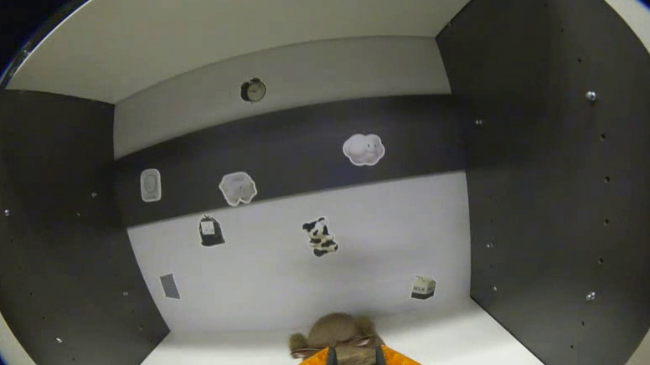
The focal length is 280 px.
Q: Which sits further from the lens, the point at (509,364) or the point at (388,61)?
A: The point at (388,61).
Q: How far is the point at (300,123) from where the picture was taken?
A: 12.9 inches.
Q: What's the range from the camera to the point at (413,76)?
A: 12.6 inches.
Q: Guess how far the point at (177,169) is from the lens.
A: 13.1 inches.
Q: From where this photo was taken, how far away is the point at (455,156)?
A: 12.4 inches.
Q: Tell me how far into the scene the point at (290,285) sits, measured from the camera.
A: 12.9 inches.
